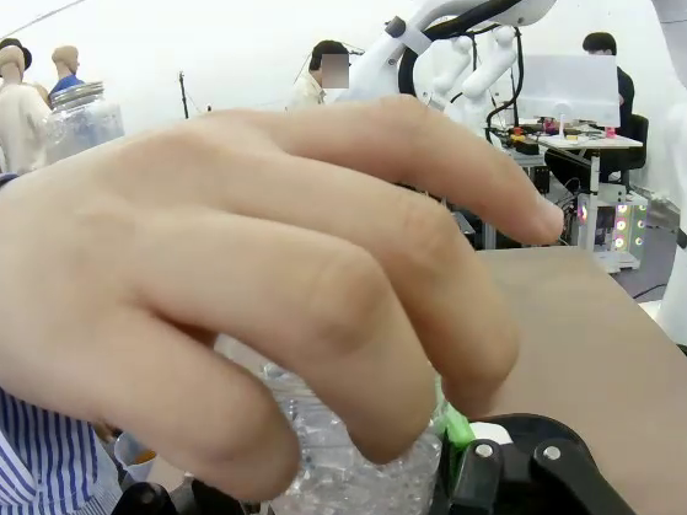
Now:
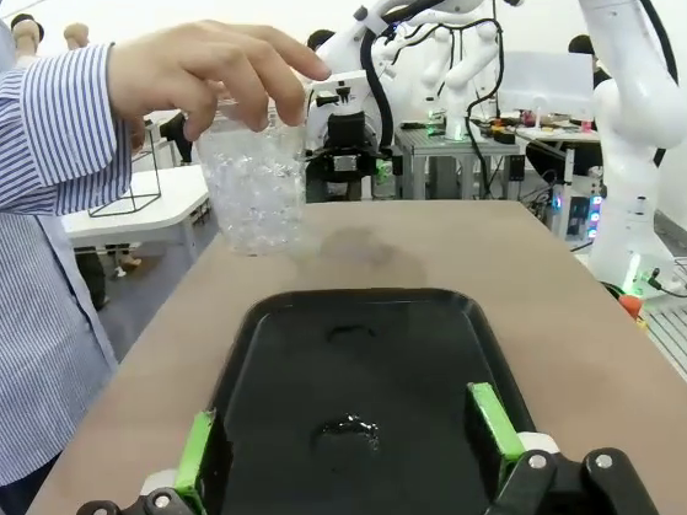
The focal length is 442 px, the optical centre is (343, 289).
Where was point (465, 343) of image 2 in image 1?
hidden
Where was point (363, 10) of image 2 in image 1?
[399, 23]
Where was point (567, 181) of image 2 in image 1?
[593, 190]
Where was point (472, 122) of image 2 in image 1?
[491, 132]
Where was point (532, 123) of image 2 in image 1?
[555, 131]
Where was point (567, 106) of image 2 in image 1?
[591, 112]
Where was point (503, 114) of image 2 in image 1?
[521, 121]
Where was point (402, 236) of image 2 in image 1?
hidden
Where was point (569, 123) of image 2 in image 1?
[591, 128]
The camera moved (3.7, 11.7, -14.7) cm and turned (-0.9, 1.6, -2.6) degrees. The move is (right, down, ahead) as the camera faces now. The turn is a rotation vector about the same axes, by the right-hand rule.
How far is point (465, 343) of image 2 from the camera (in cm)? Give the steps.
Match in image 1: hidden, so can't triangulate
Depth ≈ 44.2 cm
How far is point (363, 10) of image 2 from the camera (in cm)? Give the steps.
Match in image 1: (399, 23)
Lens distortion: too large to triangulate
Depth ≈ 62.4 cm
